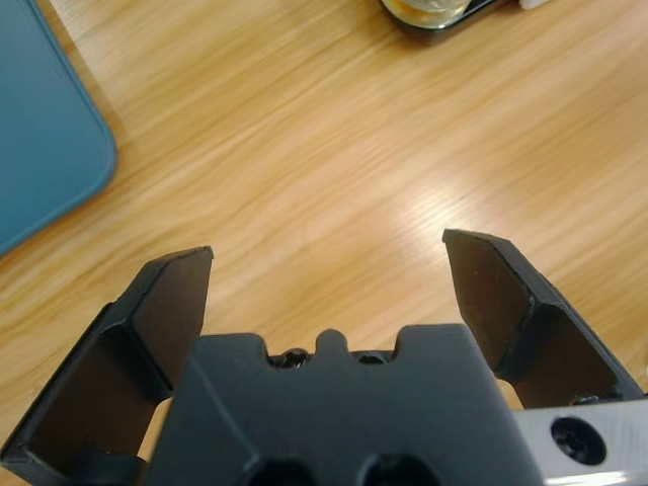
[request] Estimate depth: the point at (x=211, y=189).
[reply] Approximately 21.5 cm.
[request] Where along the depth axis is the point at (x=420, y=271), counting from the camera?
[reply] Approximately 22.7 cm.
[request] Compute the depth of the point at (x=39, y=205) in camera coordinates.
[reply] Approximately 20.8 cm.
